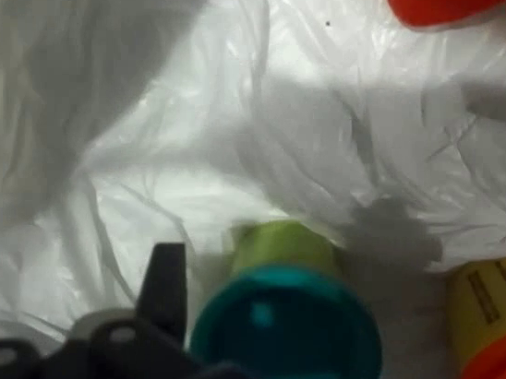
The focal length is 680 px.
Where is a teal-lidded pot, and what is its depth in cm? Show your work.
Position in the image: (286, 325)
Endpoints: (229, 281), (382, 358)
Size in pixels = sqrt((382 - 229)^2 + (358 - 281)^2) = 171 px
Physical size: about 4.5 cm
Depth = focal length * physical size / size in pixels = 680 * 4.5 / 171 = 17.9 cm
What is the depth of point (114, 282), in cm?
22.3
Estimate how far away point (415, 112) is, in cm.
20.9
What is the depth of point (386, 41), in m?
0.204
